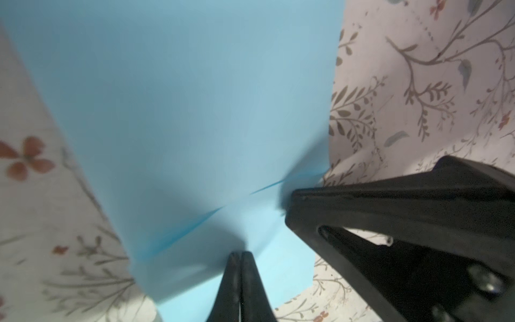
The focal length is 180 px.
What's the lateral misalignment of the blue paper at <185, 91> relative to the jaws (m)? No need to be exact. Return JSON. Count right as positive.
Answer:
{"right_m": -0.02}
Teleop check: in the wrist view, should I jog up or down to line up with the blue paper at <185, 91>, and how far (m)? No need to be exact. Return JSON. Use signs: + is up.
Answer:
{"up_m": 0.08}
